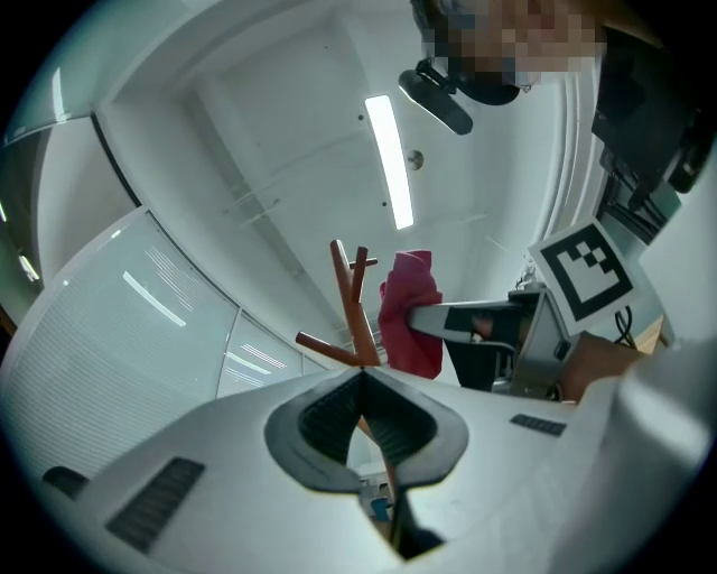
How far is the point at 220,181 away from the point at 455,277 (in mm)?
3497

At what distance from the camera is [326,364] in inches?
90.79

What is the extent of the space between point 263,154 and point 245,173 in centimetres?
24.7

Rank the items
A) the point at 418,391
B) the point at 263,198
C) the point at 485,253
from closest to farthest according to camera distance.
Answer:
the point at 418,391, the point at 263,198, the point at 485,253

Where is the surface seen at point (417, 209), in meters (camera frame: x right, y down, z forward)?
(0.682, -0.901, 1.773)

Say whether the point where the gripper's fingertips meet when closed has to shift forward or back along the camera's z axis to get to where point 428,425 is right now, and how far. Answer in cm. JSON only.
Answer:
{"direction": "back", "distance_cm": 5.0}

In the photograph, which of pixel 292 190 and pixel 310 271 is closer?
pixel 292 190

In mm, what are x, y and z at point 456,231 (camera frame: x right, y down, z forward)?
(1347, -768, 2052)

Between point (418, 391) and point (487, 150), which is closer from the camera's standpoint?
point (418, 391)

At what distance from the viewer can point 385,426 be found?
79 millimetres

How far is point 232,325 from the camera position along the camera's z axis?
1.107 m

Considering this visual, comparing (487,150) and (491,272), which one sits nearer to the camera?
(487,150)

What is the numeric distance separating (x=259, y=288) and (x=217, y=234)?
0.640 meters

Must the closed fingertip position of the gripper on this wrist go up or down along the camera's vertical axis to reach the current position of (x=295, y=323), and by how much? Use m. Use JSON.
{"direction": "down", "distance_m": 0.385}

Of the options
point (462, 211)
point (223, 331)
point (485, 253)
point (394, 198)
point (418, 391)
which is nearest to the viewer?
point (418, 391)

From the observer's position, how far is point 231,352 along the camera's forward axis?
3.318ft

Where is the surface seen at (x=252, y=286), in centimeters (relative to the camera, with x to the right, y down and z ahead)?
(-101.0, -1.3, 147.9)

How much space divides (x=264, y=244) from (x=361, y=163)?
1421mm

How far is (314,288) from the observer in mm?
2475

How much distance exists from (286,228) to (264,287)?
700 mm

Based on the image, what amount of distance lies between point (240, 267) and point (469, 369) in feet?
5.734

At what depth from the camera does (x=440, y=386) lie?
7.4 cm

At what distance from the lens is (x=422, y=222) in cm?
190.3

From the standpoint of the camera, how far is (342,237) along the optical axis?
1995mm

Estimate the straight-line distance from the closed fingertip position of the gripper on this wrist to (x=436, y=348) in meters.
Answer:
0.087

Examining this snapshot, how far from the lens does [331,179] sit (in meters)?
1.527

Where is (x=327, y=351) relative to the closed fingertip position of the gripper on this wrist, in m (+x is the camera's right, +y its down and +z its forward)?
(-0.042, 0.020, 0.076)
